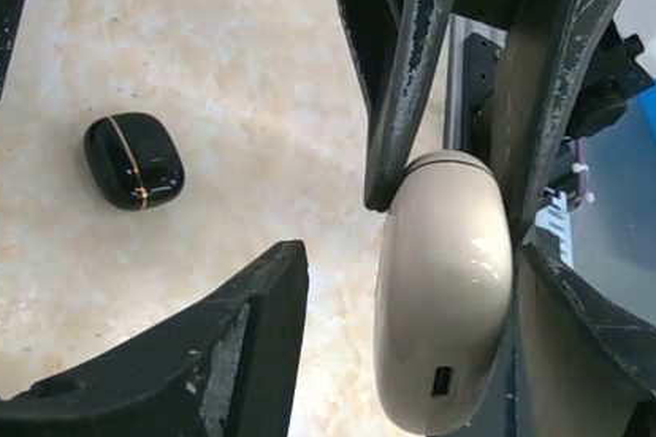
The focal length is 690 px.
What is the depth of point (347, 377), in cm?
39.4
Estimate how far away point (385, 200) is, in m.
0.135
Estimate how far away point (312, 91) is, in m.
0.479
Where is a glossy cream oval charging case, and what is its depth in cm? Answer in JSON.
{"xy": [444, 265], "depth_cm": 11.3}
